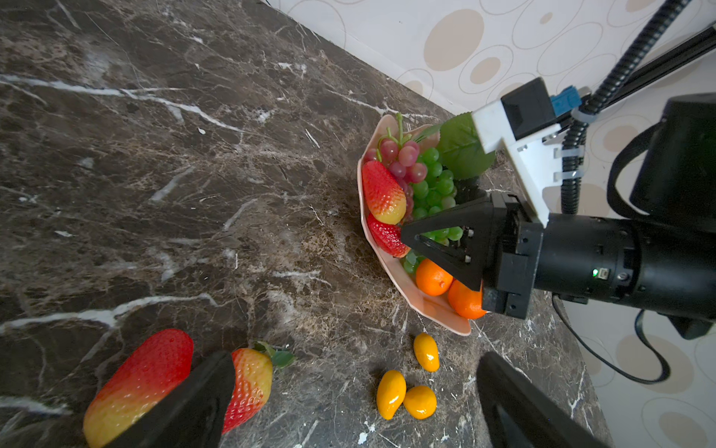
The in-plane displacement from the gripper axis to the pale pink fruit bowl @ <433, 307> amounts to 8.9 cm to the right and 11.3 cm down.
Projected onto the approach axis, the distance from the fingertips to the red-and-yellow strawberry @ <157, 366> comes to 3.7 cm.
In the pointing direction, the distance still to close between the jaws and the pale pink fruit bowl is 14.6 cm.
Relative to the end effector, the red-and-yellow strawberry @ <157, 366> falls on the left.
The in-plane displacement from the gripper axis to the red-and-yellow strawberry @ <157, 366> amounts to 11.5 cm to the left and 4.8 cm down.
